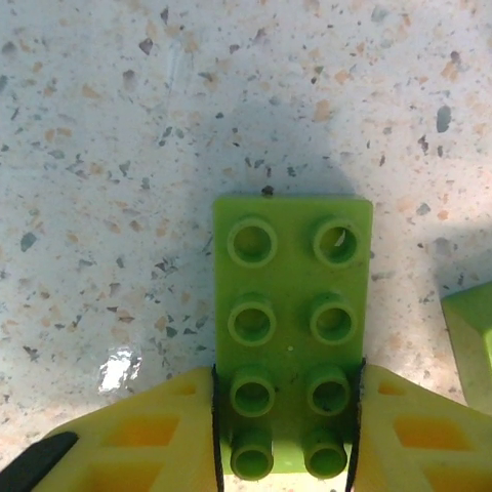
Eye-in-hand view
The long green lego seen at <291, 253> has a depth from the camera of 7.9 centimetres.
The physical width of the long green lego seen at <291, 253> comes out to 3.0 centimetres.
